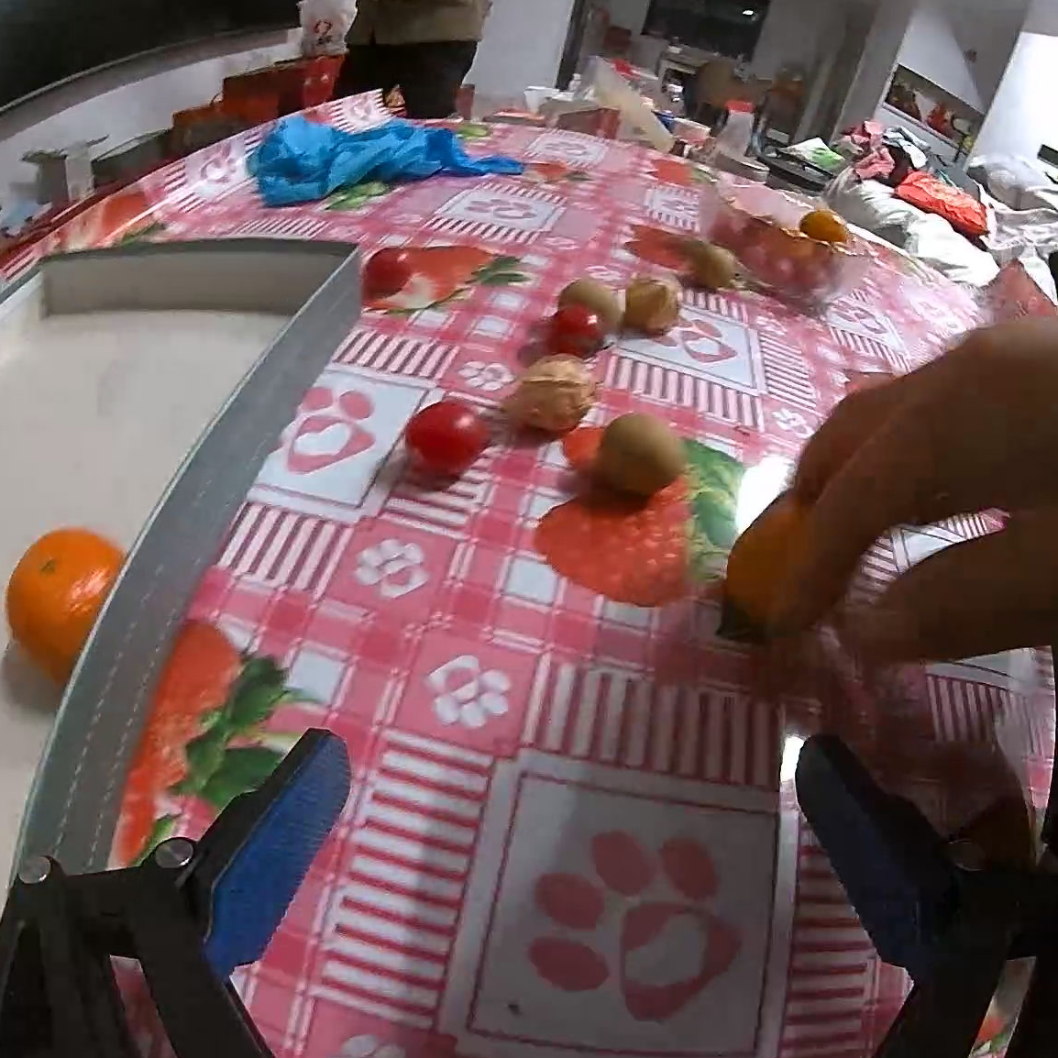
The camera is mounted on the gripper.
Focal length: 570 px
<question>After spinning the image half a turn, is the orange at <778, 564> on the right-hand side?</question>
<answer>no</answer>
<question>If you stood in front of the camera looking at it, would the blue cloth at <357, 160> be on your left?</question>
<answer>no</answer>
